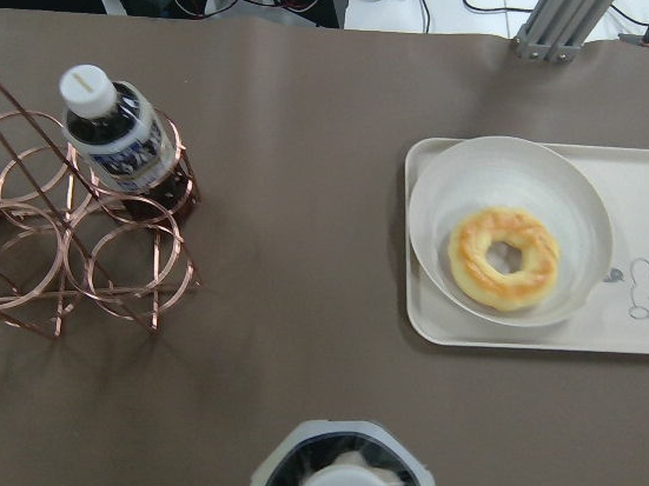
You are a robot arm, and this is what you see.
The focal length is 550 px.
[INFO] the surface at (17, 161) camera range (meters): 0.526
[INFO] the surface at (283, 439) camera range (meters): 0.453
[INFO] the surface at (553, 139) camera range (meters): 0.572
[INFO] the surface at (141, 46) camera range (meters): 0.592
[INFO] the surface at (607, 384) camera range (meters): 0.485
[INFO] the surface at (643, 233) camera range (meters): 0.538
